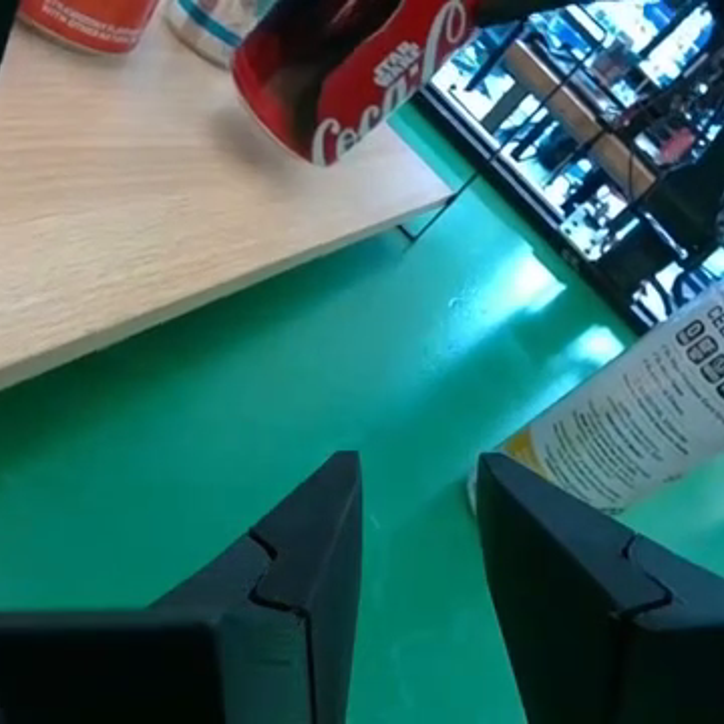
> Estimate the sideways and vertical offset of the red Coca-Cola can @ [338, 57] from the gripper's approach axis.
Left: 2.0 centimeters, then up: 8.5 centimeters
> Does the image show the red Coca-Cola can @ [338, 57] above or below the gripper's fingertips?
Above
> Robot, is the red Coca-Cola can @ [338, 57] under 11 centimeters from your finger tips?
Nope
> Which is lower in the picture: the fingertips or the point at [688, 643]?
The point at [688, 643]
